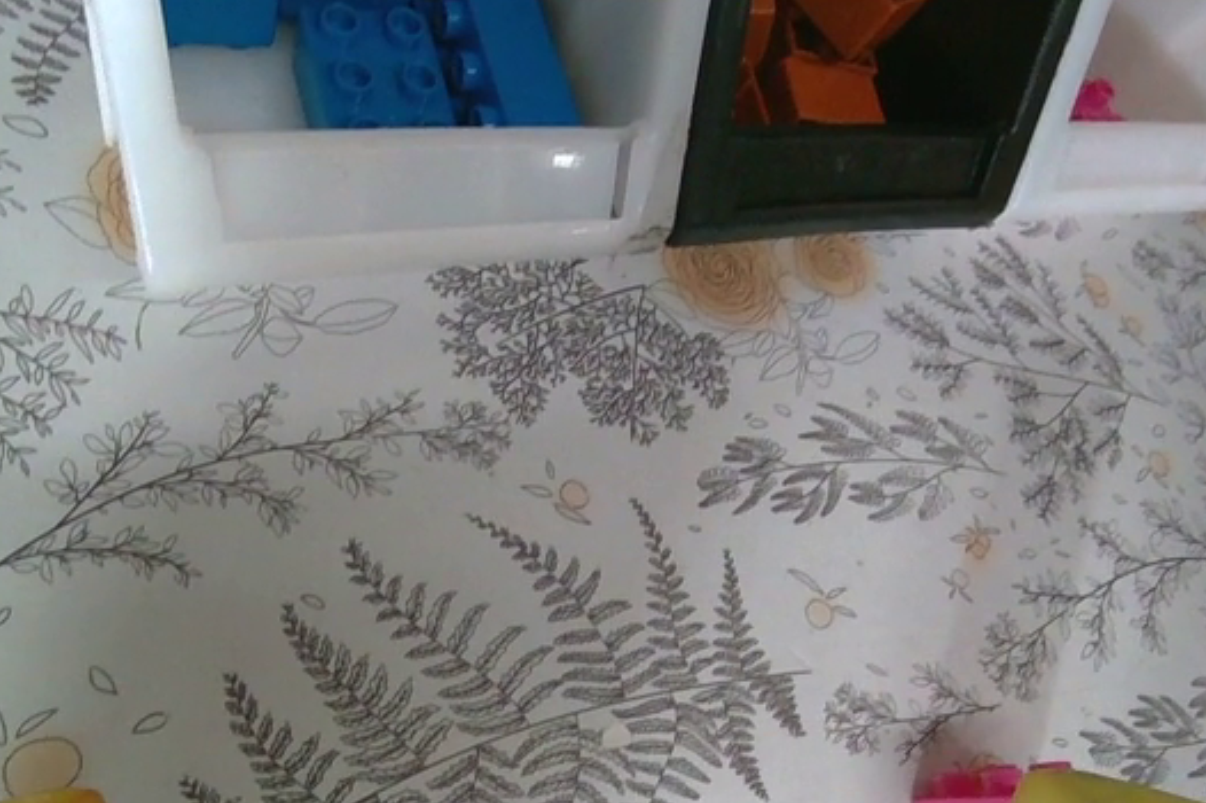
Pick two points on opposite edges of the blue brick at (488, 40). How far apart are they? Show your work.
Real span ≈ 2.7 cm
Edges: (442, 56), (547, 21)
Span in pixels = √((547 − 442)² + (56 − 21)²) = 111 px
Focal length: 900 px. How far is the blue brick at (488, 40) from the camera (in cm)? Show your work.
Depth = focal length × real span / span in pixels = 900 × 2.7 / 111 = 21.9 cm
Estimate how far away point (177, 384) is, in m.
0.20
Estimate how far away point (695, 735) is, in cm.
21.2
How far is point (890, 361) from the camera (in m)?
0.27
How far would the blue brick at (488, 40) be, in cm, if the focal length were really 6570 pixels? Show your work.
Depth = focal length × real span / span in pixels = 6570 × 2.7 / 111 = 159.8 cm
